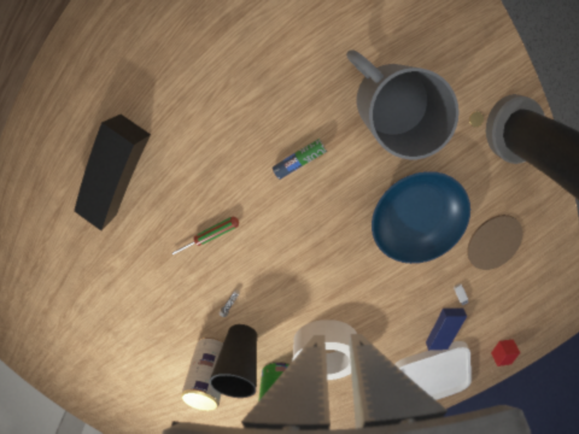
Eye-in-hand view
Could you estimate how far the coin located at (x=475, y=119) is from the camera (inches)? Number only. 13.0
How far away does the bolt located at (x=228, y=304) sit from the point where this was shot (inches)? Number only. 19.0
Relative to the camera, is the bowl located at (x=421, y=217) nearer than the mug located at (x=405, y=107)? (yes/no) no
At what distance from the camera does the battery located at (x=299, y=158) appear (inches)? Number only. 14.0
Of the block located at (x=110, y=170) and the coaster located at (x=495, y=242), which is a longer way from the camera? coaster
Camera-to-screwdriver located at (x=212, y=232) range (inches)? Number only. 16.3
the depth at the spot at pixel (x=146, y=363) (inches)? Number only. 24.4
